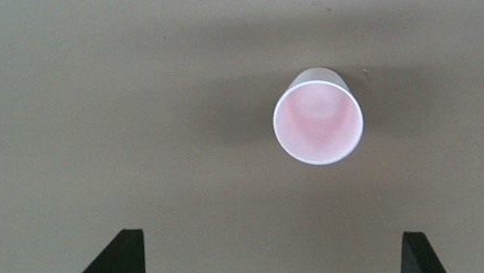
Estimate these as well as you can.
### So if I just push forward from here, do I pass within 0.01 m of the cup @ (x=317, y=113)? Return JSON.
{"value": false}

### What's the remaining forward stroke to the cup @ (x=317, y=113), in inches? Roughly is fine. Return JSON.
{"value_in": 11}

